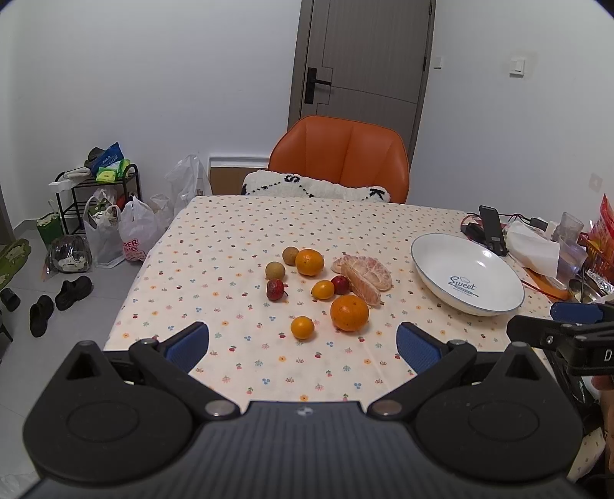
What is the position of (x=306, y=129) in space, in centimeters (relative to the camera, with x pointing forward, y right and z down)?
(93.6, 0.5, -44.6)

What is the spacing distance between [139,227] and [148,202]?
0.411 metres

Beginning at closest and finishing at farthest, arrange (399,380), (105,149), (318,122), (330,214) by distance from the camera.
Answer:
1. (399,380)
2. (330,214)
3. (318,122)
4. (105,149)

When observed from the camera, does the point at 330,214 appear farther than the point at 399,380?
Yes

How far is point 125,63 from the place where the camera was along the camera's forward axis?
4.045 ft

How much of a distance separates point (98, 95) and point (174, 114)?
24.12 inches

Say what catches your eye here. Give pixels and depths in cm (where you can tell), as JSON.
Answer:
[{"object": "empty white plate", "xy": [422, 265]}, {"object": "bench", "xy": [230, 238], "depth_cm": 46.6}]

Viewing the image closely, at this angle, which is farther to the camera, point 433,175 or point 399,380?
point 433,175

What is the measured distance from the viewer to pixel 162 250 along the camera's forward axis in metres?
0.413

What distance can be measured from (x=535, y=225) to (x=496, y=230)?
0.961 feet

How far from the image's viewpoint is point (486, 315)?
323 mm

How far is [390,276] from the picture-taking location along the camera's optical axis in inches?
15.49

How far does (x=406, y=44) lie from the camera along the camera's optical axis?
140.0 cm

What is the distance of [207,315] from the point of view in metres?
0.316

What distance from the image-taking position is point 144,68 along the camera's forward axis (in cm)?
128.8

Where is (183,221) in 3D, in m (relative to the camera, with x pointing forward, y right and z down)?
(0.500, -0.228, -0.067)

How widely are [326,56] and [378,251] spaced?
1.538 meters

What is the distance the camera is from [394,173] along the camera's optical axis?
2.810 feet
